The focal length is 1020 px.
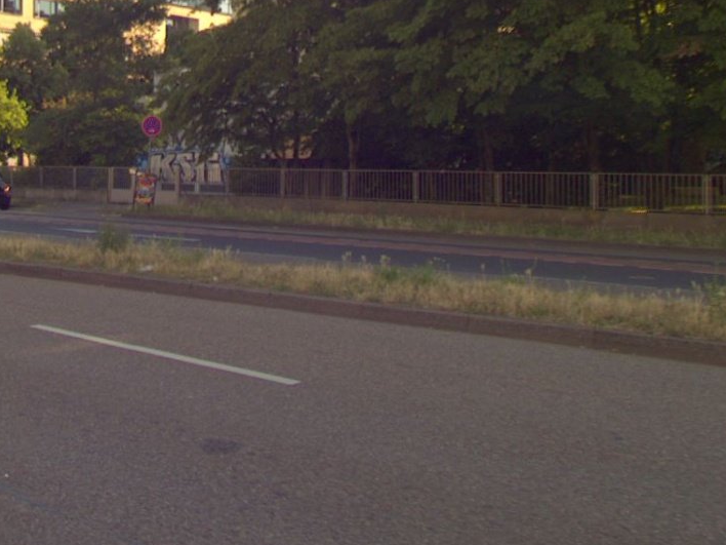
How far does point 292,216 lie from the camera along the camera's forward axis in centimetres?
2766

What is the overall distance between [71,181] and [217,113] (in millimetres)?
10342

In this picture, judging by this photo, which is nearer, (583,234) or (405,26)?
(583,234)

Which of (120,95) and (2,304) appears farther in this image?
(120,95)

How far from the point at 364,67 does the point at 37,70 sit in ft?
131

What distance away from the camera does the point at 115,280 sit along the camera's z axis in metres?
11.0

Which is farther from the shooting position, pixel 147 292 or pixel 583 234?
pixel 583 234

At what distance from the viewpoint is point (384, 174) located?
36.2m

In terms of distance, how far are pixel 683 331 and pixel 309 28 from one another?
2267cm

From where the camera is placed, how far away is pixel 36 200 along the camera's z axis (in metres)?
40.5

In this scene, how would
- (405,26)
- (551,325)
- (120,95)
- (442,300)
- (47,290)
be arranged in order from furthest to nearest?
(120,95)
(405,26)
(47,290)
(442,300)
(551,325)

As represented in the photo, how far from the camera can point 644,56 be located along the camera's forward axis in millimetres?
23679

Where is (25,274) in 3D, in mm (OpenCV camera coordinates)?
(-3994, 72, 11815)

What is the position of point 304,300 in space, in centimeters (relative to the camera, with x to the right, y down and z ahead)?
(-57, 25, 976)

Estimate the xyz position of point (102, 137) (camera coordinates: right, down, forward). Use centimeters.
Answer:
(-989, -494, 3819)

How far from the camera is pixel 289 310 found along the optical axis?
967 cm

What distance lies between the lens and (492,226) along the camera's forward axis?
2663 cm

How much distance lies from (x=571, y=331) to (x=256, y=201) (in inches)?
955

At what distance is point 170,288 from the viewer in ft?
34.8

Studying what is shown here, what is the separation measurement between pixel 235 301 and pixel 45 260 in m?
3.43

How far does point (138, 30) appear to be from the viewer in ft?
131

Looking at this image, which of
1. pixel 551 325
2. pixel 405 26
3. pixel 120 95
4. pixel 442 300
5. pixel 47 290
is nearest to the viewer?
pixel 551 325

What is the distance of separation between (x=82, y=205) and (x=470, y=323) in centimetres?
3108
